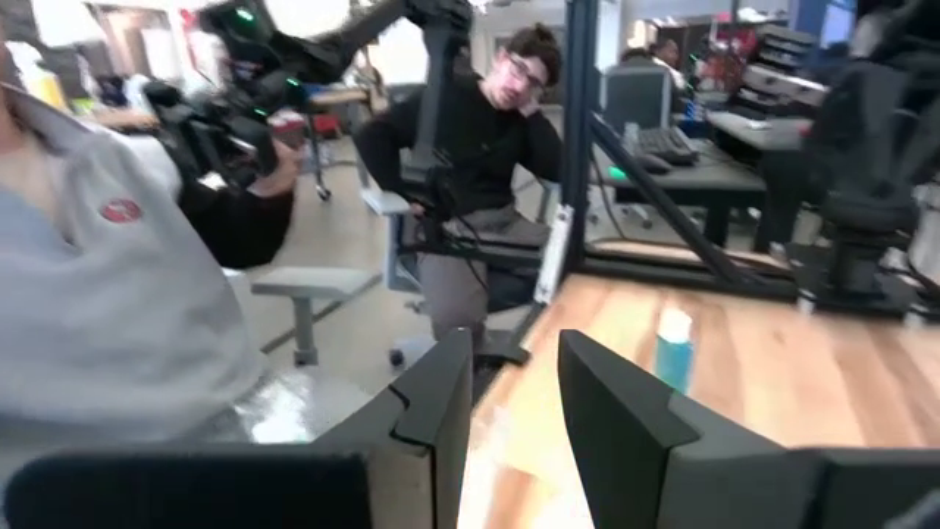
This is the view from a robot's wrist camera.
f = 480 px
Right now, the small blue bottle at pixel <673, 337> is 36 centimeters from the gripper tips.
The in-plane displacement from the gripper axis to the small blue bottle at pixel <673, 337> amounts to 17 centimeters right and 15 centimeters down.
